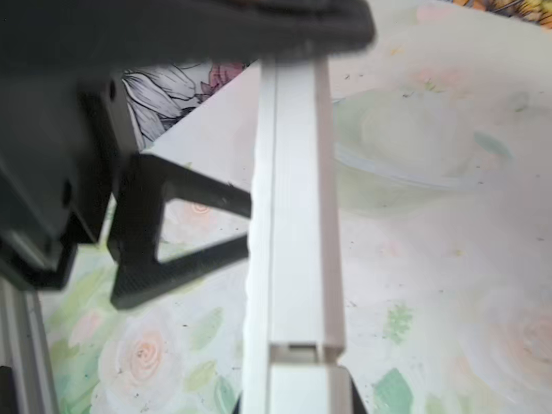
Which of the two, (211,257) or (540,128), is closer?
(211,257)

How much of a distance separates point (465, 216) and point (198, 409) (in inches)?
11.99

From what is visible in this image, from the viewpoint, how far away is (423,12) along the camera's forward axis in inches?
20.17

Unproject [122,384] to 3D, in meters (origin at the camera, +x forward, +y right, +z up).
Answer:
(0.376, -0.154, -0.168)

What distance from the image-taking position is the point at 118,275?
0.478 ft

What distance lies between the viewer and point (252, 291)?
0.219 ft

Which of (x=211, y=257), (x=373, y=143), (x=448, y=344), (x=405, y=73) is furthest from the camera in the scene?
(x=405, y=73)

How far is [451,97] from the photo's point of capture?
0.410 m

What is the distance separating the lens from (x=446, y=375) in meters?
0.272

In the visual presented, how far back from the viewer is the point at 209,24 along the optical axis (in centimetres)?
6.1

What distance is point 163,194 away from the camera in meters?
0.165

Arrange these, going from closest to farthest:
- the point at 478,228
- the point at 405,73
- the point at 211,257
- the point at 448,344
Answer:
the point at 211,257 < the point at 448,344 < the point at 478,228 < the point at 405,73

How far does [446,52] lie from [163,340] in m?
0.487

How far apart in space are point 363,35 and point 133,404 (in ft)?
1.274

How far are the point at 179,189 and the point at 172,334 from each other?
26.3 cm

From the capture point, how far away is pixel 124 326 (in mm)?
412

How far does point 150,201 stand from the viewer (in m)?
0.161

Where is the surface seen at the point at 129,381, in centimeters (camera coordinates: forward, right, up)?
(37.5, -14.7, -16.5)

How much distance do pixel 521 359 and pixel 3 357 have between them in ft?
1.826

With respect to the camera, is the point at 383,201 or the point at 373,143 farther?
the point at 373,143

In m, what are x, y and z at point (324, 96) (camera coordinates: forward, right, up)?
(0.078, 0.011, 0.024)

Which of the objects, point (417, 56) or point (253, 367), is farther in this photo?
point (417, 56)

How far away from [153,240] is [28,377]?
392 mm
